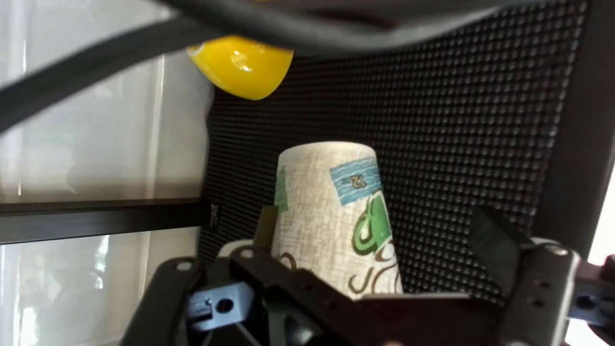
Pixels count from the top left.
Q: Tell me the distance from the viewpoint to the pale paper cup near 326,220.
A: Approx. 17.9 centimetres.
Q: Guess how far the surface at 160,168 is from the lens.
A: Approx. 34.8 centimetres.
Q: How much distance separates the camera from the surface at 192,165?
A: Approx. 36.8 centimetres.
